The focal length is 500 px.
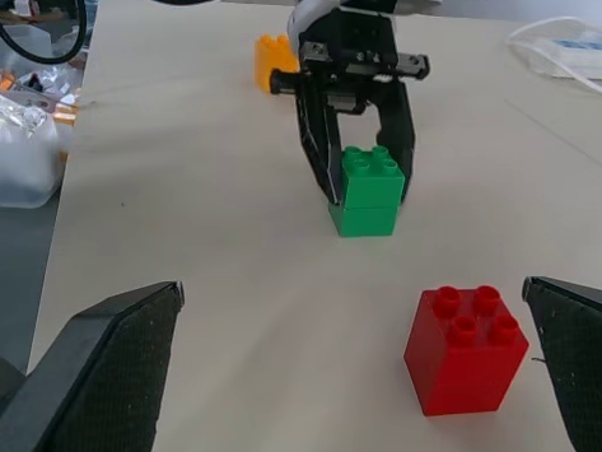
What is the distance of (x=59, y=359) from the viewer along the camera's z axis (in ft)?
0.224

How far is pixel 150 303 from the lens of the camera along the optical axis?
3.50 inches

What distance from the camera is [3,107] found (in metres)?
1.445

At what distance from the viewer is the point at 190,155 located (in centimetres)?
34.2

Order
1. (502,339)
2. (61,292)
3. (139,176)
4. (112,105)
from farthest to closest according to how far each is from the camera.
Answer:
1. (112,105)
2. (139,176)
3. (61,292)
4. (502,339)

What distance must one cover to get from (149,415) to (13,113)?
158.5 centimetres

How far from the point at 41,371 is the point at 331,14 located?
0.247 m

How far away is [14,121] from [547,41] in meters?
1.339

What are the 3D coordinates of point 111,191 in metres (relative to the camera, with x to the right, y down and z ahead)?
(-0.110, -0.020, 0.300)

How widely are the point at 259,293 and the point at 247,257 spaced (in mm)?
27

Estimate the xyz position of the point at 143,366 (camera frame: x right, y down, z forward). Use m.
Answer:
(-0.026, 0.023, 0.082)

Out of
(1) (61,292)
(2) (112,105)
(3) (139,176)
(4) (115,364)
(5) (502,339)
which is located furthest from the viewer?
(2) (112,105)

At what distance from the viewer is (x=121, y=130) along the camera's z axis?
368mm

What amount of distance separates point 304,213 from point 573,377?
0.718ft

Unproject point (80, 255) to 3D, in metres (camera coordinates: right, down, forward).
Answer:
(-0.107, 0.014, 0.250)

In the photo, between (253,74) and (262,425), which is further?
(253,74)

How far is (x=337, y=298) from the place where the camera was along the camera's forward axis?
0.236 metres

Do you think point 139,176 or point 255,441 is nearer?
point 255,441

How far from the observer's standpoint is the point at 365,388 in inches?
7.56

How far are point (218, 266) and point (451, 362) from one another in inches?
4.95

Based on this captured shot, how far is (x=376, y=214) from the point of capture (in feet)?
0.893

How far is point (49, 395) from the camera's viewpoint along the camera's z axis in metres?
0.062

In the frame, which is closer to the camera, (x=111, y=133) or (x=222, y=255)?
(x=222, y=255)
